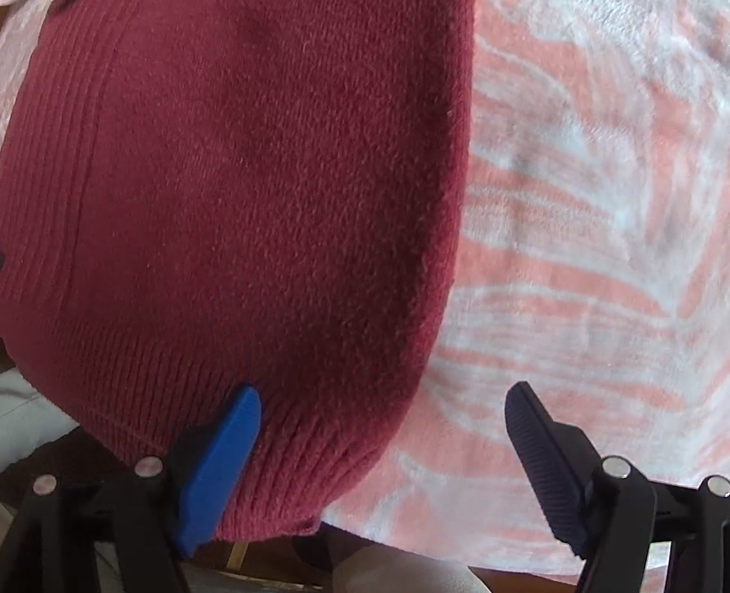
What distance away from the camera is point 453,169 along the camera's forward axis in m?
0.129

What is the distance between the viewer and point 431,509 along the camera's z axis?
0.135m

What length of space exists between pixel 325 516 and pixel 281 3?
0.241 meters

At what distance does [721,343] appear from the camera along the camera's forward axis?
0.335ft

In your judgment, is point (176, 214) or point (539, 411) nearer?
point (539, 411)

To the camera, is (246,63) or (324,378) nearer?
(324,378)

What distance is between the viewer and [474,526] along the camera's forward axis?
130 millimetres

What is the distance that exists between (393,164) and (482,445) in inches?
4.23

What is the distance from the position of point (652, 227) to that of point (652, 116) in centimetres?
4.6

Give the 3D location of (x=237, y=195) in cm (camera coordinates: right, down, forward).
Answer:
(-5.7, -4.5, 16.7)

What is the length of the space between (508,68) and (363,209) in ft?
0.267

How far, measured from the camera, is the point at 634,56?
0.111 meters

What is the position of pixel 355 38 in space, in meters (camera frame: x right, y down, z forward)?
(-0.005, -0.110, 0.143)

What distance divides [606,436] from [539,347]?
4.3 centimetres

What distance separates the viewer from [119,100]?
0.198 m

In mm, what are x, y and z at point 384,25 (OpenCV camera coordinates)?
(7, -114, 138)

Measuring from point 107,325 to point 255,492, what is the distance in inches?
5.27

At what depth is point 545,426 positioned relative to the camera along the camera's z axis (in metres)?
0.086

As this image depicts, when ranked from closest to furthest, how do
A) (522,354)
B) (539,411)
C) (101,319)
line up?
(539,411)
(522,354)
(101,319)

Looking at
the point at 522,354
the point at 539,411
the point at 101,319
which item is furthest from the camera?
the point at 101,319

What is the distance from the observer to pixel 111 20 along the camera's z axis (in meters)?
0.212

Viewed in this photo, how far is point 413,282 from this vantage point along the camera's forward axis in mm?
132

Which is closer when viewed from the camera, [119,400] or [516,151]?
[516,151]
